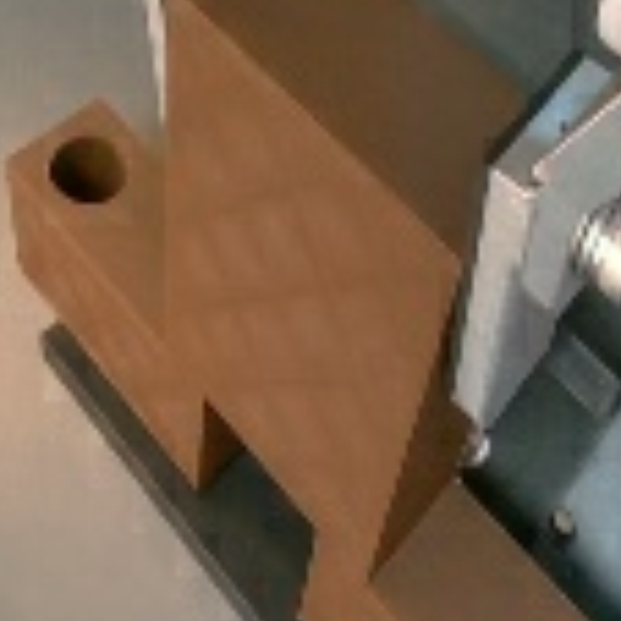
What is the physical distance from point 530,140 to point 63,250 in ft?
0.439

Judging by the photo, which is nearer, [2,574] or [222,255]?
[222,255]

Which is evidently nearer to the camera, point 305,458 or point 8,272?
point 305,458

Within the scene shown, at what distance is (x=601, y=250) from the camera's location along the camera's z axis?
0.106 m

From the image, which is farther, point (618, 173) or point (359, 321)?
point (359, 321)

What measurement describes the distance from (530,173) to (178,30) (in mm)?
66

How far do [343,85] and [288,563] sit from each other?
0.102 metres

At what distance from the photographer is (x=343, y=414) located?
0.148 metres

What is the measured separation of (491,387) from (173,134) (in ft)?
0.220

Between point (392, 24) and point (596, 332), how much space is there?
9.1cm

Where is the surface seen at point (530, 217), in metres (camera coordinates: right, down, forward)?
(0.026, -0.008, 0.103)

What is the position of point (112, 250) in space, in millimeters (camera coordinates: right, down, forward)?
(-47, -11, 204)

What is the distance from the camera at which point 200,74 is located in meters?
0.142

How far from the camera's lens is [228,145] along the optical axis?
0.144 metres

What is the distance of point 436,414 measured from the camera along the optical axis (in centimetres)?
14.3

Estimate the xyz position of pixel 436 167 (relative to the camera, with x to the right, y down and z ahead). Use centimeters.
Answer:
(1.8, -1.5, 12.5)

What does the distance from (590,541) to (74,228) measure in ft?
0.445

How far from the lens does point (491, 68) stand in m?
0.140

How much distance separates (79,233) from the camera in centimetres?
20.5

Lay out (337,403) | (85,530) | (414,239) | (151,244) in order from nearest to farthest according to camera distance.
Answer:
1. (414,239)
2. (337,403)
3. (151,244)
4. (85,530)

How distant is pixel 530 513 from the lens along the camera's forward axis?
20.3cm

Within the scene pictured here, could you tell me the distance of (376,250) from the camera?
127mm

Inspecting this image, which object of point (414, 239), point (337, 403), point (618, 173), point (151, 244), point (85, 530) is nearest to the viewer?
point (618, 173)
